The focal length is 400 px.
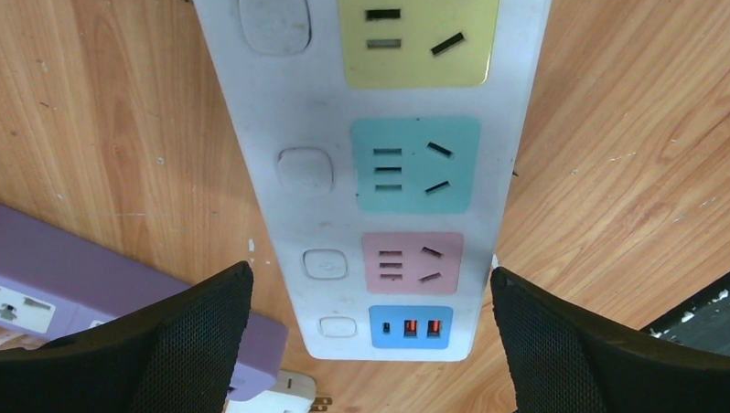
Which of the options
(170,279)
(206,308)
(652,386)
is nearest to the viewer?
(652,386)

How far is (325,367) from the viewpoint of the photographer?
270 mm

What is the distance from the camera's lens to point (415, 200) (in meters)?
0.120

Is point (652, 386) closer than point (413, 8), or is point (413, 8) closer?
point (652, 386)

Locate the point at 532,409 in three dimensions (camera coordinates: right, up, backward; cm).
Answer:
(4.5, -5.5, -10.4)

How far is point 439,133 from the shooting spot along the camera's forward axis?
10.3 centimetres

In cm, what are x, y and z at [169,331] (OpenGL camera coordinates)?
(-4.3, -2.8, -8.7)

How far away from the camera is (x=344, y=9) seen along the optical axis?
0.277 ft

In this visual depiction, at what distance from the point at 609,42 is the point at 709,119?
0.160 ft

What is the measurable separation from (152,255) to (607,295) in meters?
0.229

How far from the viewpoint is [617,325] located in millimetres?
84

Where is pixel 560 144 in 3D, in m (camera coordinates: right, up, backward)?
(0.069, 0.022, -0.139)

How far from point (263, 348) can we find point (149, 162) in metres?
0.116

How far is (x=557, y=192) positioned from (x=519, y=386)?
77 mm

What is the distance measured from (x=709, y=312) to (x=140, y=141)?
0.280m

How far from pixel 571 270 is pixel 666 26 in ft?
0.368

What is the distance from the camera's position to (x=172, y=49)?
4.89 inches

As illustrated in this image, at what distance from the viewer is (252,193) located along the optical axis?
0.538 feet

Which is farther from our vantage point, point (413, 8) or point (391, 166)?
point (391, 166)

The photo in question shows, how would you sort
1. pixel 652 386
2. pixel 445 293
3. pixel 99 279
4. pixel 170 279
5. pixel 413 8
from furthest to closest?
pixel 170 279 → pixel 99 279 → pixel 445 293 → pixel 413 8 → pixel 652 386

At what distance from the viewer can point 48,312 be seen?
18.1 centimetres

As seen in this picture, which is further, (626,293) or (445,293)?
(626,293)

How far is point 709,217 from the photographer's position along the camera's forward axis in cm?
15.7
